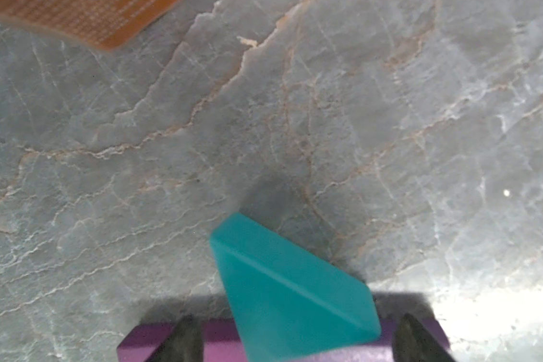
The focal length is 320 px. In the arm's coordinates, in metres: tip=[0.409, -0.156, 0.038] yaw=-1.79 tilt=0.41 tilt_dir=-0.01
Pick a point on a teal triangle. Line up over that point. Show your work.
Teal triangle: at (304, 309)
Going straight down, the gripper lands at: (297, 322)
Error right in the picture ≈ 0.003 m
Error up in the picture ≈ 0.005 m
Picture right, in the arm's axes = (cos(yaw), sin(yaw)) = (cos(-1.79), sin(-1.79)) = (-0.217, -0.976)
Picture up, in the arm's axes = (-sin(yaw), cos(yaw)) = (0.976, -0.217)
Move = error right × picture right + error up × picture up = 0.003 × (-0.217, -0.976) + 0.005 × (0.976, -0.217) = (0.004, -0.004) m
Target = tip + move = (0.409, -0.156) + (0.004, -0.004) = (0.413, -0.160) m
Distance to move = √(0.004² + (-0.004)²) = 0.006 m
Lined up before moving (within 0.02 m)? 0.006 < 0.02, so yes
